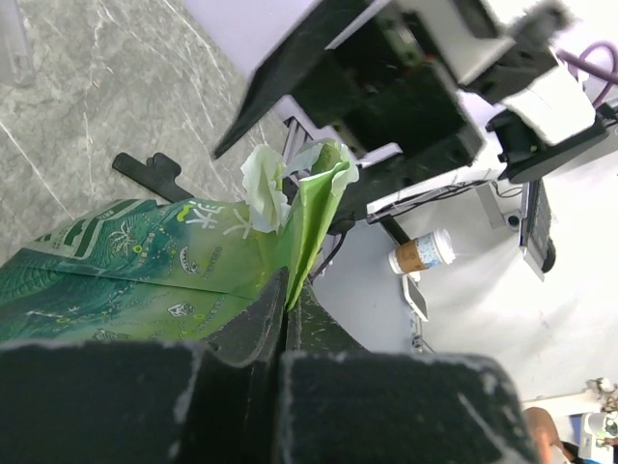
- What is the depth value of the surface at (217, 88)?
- Roughly 61.5 cm.
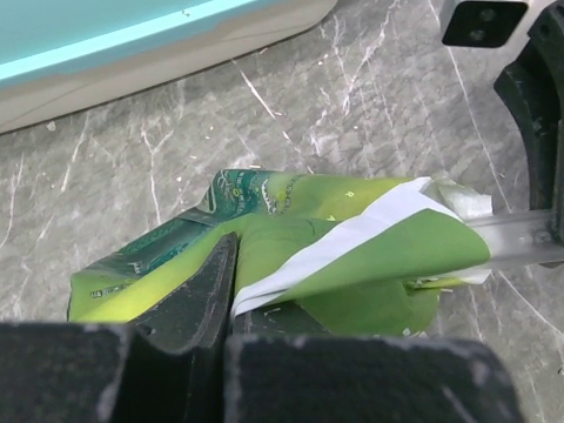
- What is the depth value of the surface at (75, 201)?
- Roughly 38.6 cm.
